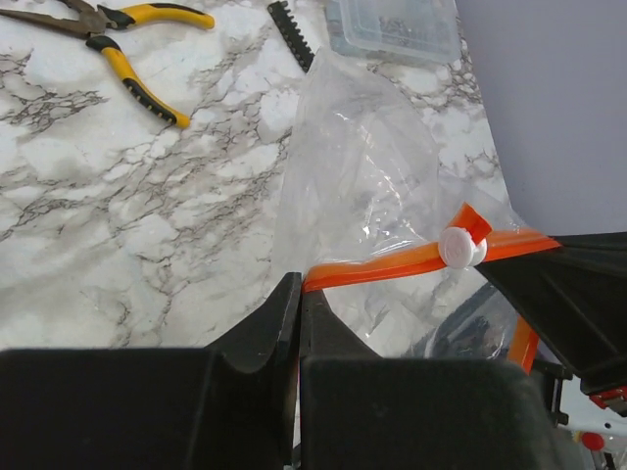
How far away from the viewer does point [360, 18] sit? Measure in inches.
17.0 inches
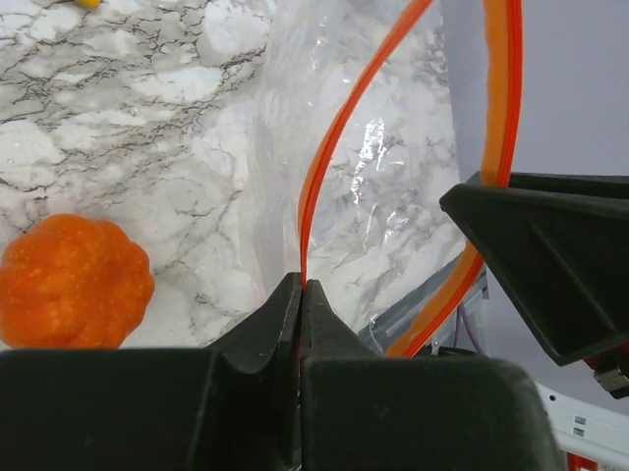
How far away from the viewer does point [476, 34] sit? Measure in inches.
22.5 inches
